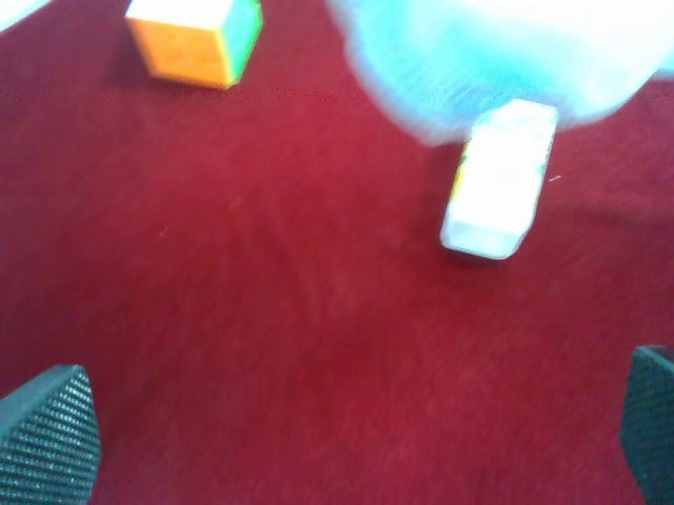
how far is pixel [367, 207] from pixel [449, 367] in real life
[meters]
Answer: About 0.110m apart.
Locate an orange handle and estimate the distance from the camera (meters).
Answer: I can't spot any orange handle.
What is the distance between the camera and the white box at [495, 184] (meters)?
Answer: The white box at [495, 184] sits about 0.354m away.
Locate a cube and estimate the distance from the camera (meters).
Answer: [195, 37], 0.407m
